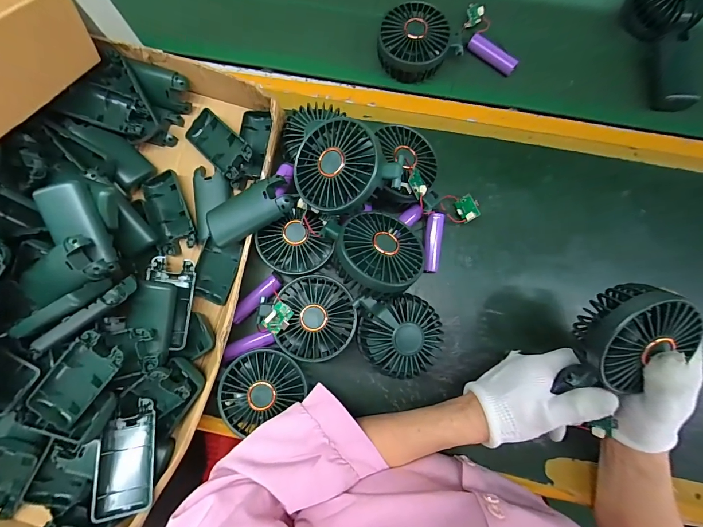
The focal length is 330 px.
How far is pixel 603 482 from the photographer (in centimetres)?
33.1

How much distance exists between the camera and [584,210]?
40.4 centimetres

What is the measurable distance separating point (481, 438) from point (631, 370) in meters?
0.131

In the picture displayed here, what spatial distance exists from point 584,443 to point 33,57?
0.641m

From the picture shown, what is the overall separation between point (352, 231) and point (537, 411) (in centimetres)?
22.1

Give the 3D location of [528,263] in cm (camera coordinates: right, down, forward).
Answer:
(21.0, 0.0, 39.4)

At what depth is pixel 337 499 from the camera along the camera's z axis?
26.5cm

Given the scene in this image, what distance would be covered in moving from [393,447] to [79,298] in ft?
0.992

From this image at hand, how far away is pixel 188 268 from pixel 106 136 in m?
0.180

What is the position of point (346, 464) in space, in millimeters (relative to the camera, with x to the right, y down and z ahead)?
(-5, 171, 282)

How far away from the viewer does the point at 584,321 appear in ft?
0.908

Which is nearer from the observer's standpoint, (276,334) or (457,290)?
(276,334)

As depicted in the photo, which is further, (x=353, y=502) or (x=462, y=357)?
(x=462, y=357)

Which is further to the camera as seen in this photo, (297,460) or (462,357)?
(462,357)

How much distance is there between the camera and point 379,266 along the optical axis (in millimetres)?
342

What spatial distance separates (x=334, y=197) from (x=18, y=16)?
0.296 m

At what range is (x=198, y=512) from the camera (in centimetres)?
25.4

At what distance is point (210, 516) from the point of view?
246 mm

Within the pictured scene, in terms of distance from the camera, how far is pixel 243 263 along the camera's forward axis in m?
0.341

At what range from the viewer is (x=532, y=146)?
40.0 cm

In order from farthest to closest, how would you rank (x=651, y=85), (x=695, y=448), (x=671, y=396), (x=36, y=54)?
(x=651, y=85)
(x=695, y=448)
(x=36, y=54)
(x=671, y=396)

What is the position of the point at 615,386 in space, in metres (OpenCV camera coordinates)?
(0.219, 0.102, 0.276)

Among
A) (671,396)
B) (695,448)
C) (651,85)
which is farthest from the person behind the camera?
(651,85)
